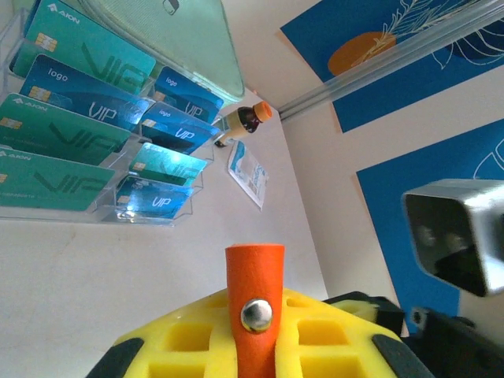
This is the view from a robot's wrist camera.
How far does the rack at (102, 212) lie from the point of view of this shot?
Roughly 0.285m.

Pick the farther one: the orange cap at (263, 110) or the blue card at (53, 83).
Looks like the orange cap.

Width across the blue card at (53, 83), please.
0.029m or so.

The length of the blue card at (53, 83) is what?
Roughly 0.083m.

